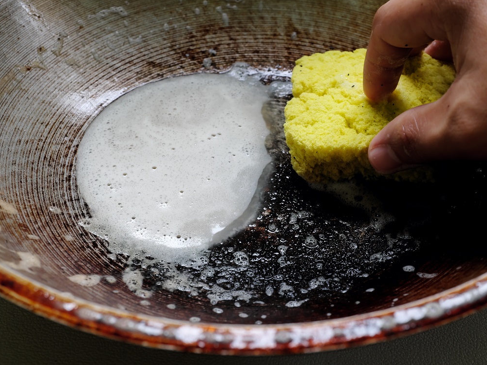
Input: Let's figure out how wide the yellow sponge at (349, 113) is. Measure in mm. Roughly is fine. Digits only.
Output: 76
